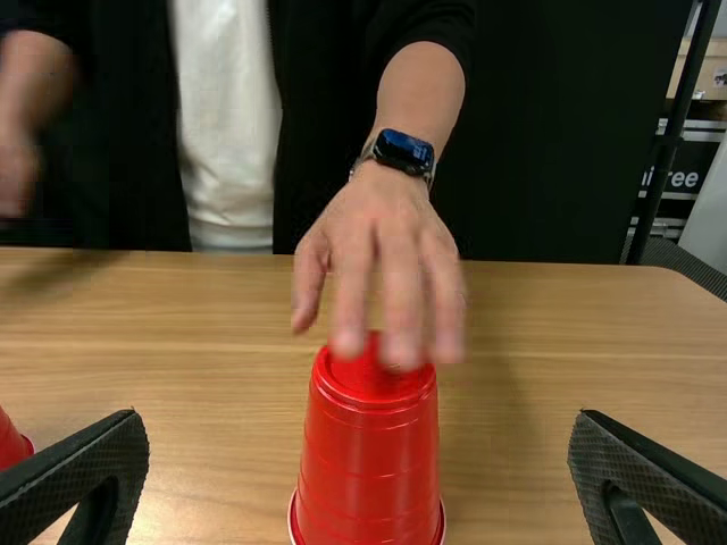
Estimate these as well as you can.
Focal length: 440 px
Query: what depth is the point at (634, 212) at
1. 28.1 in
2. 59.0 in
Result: 1. 28.1 in
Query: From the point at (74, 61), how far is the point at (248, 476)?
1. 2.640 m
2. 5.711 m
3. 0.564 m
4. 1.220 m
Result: 3. 0.564 m
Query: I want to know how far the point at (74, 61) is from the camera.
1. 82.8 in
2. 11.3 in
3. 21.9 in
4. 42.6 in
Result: 3. 21.9 in
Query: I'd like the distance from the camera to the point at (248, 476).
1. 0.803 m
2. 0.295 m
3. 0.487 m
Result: 2. 0.295 m
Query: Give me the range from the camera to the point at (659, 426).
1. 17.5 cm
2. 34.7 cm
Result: 2. 34.7 cm
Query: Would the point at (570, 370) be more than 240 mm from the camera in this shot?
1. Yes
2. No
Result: 1. Yes
